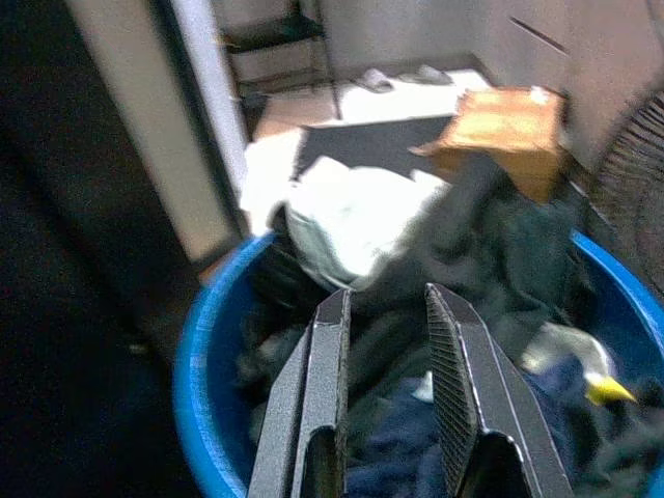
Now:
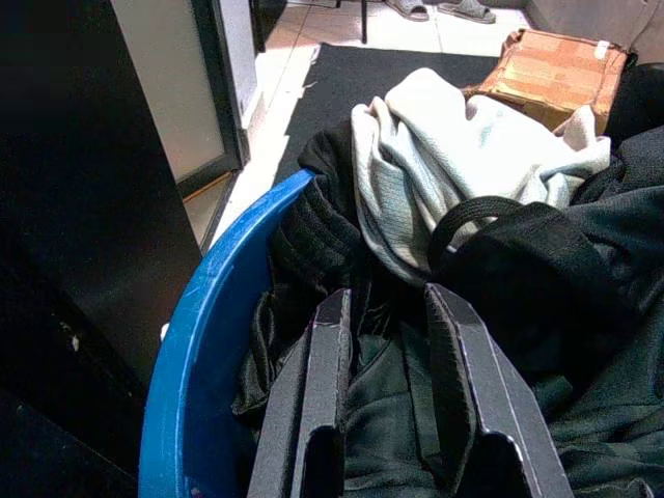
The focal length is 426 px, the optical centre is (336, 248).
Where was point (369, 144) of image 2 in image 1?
[301, 205]
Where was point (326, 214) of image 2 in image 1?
[284, 256]
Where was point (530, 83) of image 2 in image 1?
[482, 133]
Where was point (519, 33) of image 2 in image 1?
[467, 93]
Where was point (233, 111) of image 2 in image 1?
[232, 197]
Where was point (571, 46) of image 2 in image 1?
[512, 96]
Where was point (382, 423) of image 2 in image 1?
hidden
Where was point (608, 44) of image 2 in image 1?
[543, 90]
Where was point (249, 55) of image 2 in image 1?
[240, 148]
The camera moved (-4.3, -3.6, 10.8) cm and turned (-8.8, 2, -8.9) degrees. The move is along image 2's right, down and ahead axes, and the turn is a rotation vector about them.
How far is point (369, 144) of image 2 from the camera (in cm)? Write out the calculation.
Same point in image 1: (301, 205)
Lens distortion: small
Without the rotation = (301, 205) rotated by (8.8, -2, 8.9) degrees = (297, 131)
Parallax in x = 297 - 369 = -72 px
Pixels from centre = 297 - 336 = -39 px
Depth = (focal length × move right - pixels from centre × move ahead) / parallax = (426 × (-4.3) - (-39) × 10.8) / (-72) = (-1831.8 - (-421.2)) / (-72) = -1410.6 / (-72) = 19.6 cm
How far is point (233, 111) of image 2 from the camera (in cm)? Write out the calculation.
Same point in image 1: (232, 197)
Lens distortion: small
Without the rotation = (232, 197) rotated by (8.8, -2, 8.9) degrees = (227, 111)
Parallax in x = 227 - 233 = -6 px, too small to triangulate
Depth by eye ≈ 93.7 cm
